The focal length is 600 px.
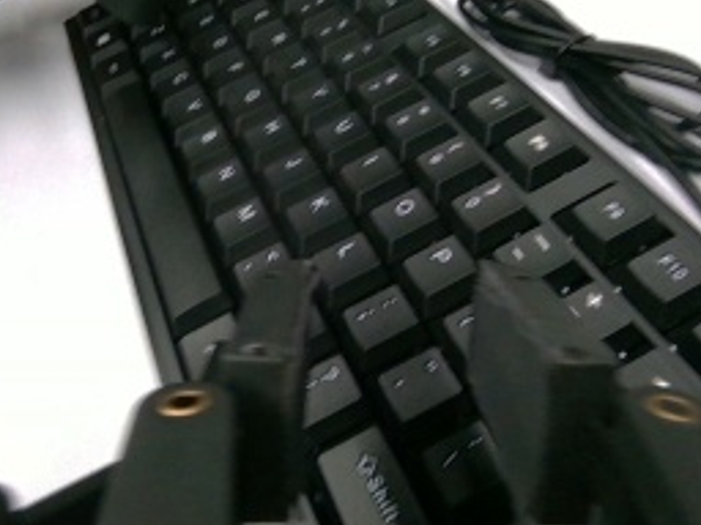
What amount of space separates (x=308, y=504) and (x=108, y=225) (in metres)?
0.127

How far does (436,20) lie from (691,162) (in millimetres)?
92

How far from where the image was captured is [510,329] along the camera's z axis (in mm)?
83

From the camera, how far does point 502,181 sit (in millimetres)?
153

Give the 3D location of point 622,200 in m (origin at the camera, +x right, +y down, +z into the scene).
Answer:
(0.064, -0.015, 0.141)

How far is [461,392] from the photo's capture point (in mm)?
125

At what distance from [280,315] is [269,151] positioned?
0.106 metres

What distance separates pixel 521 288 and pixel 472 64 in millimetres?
111

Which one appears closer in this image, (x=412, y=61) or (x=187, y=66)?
(x=412, y=61)

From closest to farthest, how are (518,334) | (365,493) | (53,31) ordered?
1. (518,334)
2. (365,493)
3. (53,31)

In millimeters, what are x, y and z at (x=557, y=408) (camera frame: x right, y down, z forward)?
(25, 17, 72)

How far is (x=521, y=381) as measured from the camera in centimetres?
7.8

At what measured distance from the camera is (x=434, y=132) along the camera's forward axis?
0.170 metres

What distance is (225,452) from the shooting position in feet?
0.196

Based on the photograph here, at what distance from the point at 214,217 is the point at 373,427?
0.078 meters

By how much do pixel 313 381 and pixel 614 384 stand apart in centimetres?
7.4

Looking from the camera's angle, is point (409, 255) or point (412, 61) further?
point (412, 61)

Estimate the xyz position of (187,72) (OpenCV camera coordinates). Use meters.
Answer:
(-0.059, -0.069, 0.214)

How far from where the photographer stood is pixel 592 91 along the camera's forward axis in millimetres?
188

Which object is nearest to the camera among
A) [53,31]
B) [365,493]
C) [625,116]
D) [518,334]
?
[518,334]

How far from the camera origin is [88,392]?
165 mm

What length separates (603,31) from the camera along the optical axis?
0.211 metres

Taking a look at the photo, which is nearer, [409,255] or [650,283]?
[650,283]
